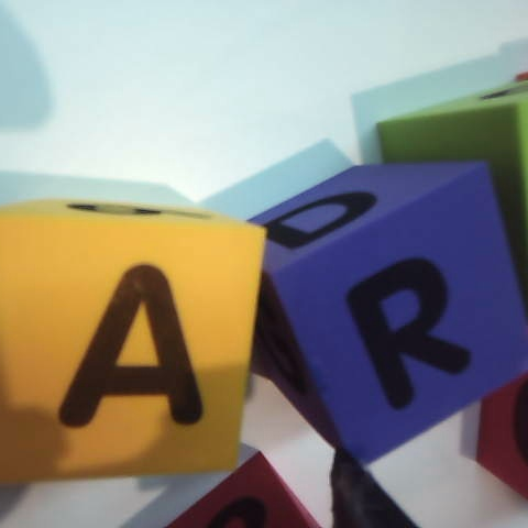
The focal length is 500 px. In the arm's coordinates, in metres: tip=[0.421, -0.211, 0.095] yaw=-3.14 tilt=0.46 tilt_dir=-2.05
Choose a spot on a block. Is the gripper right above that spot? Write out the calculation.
Block: pixel (118, 347)
Where the gripper would land: (152, 460)
Error right in the image: about -0.007 m
Error up in the image: about 0.024 m
Image right, in the arm's axes = (cos(yaw), sin(yaw)) = (cos(-3.14), sin(-3.14)) = (-1.000, -0.002)
Image up, in the arm's axes = (-sin(yaw), cos(yaw)) = (0.002, -1.000)
Move = error right * image right + error up * image up = -0.007 * (-1.000, -0.002) + 0.024 * (0.002, -1.000) = (0.007, -0.024) m
Target = tip + move = (0.421, -0.211) + (0.007, -0.024) = (0.428, -0.235) m
Length of the move = sqrt(0.007^2 + (-0.024)^2) = 0.025 m
Lined up (within 0.02 m)? 0.025 >= 0.02, so no
